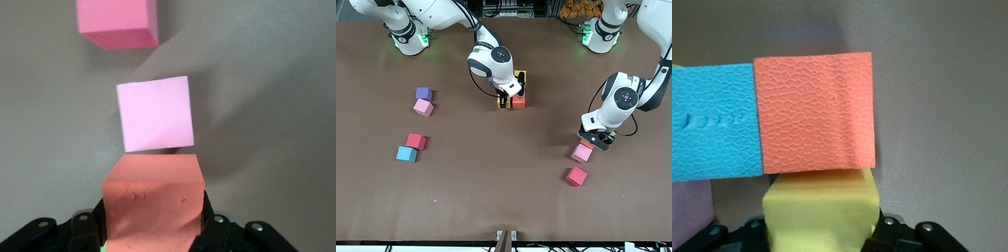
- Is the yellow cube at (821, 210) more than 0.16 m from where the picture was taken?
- No
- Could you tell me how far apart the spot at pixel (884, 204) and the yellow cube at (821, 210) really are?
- 0.087 m
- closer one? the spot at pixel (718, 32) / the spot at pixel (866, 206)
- The spot at pixel (866, 206)
